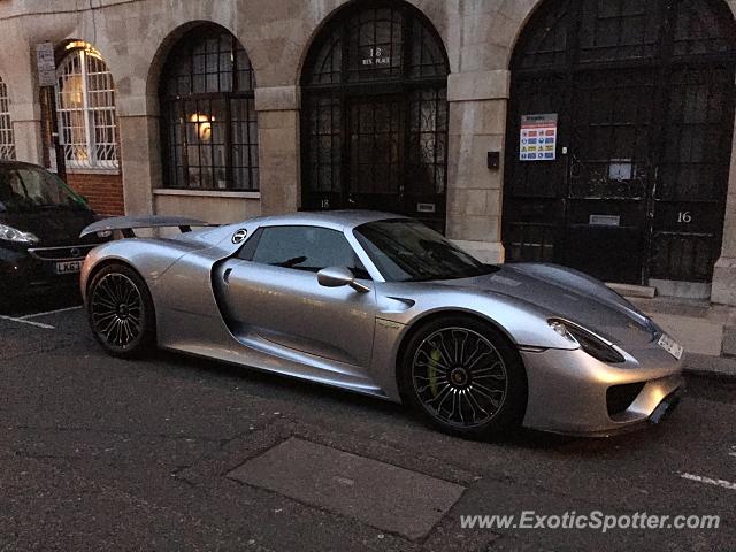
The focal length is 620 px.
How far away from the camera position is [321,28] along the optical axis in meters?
10.1

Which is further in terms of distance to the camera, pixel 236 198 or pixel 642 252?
pixel 236 198

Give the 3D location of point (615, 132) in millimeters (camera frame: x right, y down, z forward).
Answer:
(3196, -1846, 8031)

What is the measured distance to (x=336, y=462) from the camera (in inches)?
137

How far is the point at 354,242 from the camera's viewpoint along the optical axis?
4.45m

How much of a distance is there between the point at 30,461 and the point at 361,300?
83.9 inches

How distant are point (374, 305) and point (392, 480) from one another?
1.19 m

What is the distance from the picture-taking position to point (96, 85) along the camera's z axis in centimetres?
1344

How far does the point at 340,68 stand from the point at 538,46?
3.26m

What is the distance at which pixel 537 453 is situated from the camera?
3.64 meters

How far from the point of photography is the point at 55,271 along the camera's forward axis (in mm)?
7129

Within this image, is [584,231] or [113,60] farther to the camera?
[113,60]

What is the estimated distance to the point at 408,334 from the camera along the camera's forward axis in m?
3.96

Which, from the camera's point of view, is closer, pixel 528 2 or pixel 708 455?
pixel 708 455

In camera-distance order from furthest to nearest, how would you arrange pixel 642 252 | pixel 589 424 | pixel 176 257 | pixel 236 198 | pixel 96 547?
pixel 236 198
pixel 642 252
pixel 176 257
pixel 589 424
pixel 96 547

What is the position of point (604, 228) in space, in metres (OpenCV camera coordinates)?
(3.11, -0.63, 8.20)

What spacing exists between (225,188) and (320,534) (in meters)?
9.84

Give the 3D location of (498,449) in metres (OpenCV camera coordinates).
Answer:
(0.77, 1.02, 3.69)

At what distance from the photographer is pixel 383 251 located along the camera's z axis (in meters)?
4.46

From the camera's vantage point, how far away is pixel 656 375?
3.60 metres

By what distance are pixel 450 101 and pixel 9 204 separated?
5.91 metres

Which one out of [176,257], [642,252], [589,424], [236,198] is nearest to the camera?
[589,424]

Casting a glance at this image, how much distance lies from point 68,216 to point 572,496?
6856 millimetres
